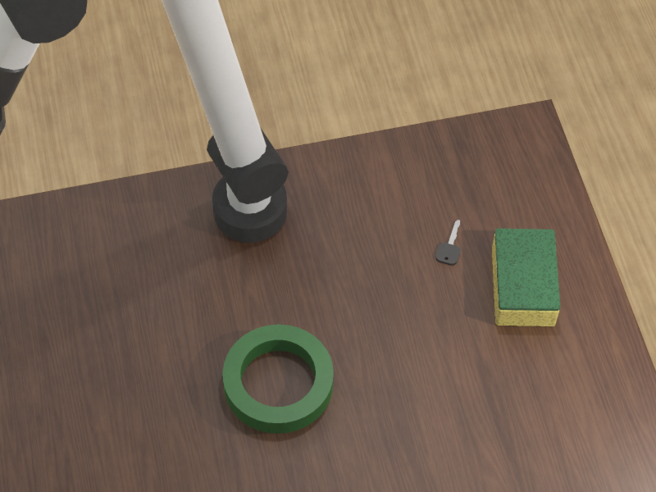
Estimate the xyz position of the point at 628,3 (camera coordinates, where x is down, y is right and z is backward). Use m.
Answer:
(-0.429, 0.532, -2.772)

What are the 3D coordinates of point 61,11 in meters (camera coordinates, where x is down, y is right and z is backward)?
(-0.185, -0.209, -1.233)

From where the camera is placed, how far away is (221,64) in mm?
1433

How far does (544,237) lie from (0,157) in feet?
3.994

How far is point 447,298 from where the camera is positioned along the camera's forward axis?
5.431 feet

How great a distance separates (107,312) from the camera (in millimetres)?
1642

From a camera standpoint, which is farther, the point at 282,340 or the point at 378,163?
the point at 378,163

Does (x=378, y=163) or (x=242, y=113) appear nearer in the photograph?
(x=242, y=113)

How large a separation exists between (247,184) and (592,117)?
3.871 feet

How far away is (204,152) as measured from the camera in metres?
2.593

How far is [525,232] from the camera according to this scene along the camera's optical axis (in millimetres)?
1653

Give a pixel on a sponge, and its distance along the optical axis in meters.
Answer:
[526,277], 1.623 meters

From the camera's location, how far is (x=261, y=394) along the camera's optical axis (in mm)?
1594

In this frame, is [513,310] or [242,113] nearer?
[242,113]

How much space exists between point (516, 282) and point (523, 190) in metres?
0.148

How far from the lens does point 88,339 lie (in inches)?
63.98

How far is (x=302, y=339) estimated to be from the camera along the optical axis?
1600mm

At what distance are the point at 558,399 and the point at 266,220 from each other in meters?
0.358
